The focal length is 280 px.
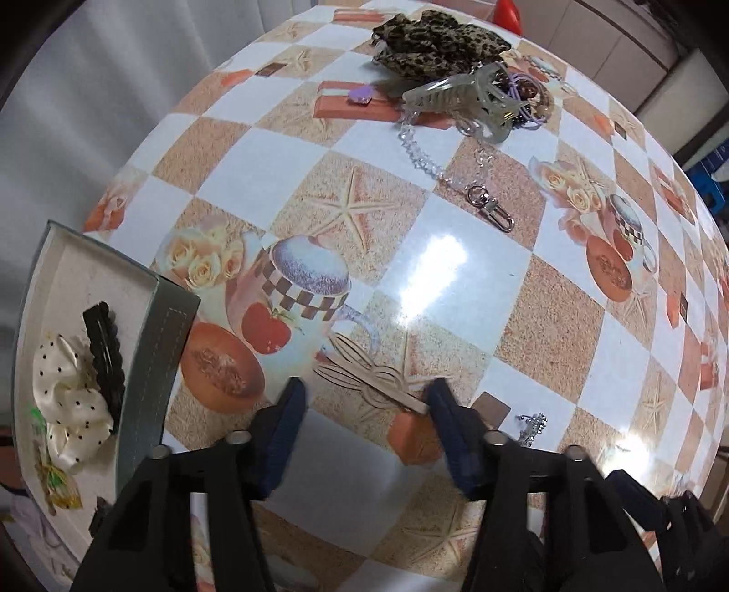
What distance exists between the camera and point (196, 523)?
4.25 inches

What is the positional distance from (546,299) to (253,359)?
0.16 metres

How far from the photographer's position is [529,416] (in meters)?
0.12

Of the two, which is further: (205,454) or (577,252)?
(577,252)

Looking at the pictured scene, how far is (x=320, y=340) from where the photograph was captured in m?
0.13

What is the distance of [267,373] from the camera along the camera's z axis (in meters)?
0.13

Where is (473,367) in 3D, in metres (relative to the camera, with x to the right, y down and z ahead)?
(0.051, 0.027, 0.128)

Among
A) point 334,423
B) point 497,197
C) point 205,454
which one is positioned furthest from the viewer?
point 497,197

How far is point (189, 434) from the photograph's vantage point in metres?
0.12

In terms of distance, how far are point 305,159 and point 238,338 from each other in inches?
4.32

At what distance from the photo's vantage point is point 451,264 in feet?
0.45

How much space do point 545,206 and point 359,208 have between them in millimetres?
119

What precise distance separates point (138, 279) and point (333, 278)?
0.13m

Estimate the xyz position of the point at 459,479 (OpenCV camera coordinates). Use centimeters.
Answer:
(2.7, 5.0, 6.9)

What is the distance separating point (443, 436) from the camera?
0.312 ft

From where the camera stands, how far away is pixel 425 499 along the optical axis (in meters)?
0.12

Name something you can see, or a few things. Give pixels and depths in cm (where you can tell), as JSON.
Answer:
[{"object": "leopard scrunchie", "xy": [437, 41]}, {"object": "black clip", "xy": [105, 350]}, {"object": "grey tray", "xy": [157, 364], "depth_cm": 10.8}, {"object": "crystal chain", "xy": [433, 168]}, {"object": "beige hair clip", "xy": [369, 380], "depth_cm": 12.7}, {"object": "white dotted scrunchie", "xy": [68, 396]}]

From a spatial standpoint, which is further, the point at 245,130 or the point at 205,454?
the point at 245,130
